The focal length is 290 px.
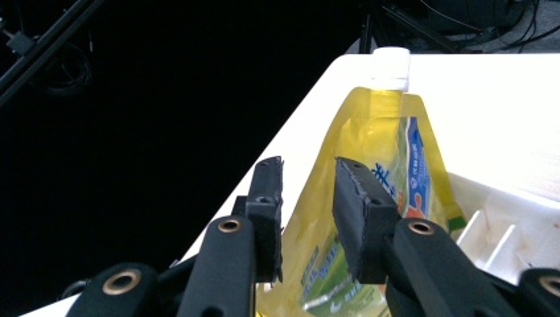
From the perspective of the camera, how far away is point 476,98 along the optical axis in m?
0.33

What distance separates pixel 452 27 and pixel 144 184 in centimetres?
144.5

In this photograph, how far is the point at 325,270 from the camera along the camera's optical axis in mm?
133

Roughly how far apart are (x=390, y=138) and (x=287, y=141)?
35.7 centimetres

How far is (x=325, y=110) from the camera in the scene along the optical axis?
487 mm

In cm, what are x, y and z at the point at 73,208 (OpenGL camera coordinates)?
(-62.7, -15.1, -86.5)

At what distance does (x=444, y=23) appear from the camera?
129.3cm

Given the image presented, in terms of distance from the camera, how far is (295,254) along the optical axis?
11.6 cm

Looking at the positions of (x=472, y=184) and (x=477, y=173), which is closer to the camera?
(x=472, y=184)

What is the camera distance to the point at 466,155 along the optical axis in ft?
0.99

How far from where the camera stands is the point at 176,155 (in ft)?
3.25

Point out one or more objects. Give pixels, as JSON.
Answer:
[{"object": "yellow pouch", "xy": [357, 134]}]

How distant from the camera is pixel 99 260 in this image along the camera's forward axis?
95.6cm

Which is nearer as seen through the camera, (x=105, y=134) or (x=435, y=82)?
(x=435, y=82)

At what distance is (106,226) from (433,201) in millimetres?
1014

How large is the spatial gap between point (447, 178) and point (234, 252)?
20.4 cm

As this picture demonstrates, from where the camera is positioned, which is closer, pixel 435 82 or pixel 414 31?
pixel 435 82

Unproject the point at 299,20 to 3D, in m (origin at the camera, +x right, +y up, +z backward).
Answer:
(0.077, 0.550, -1.140)
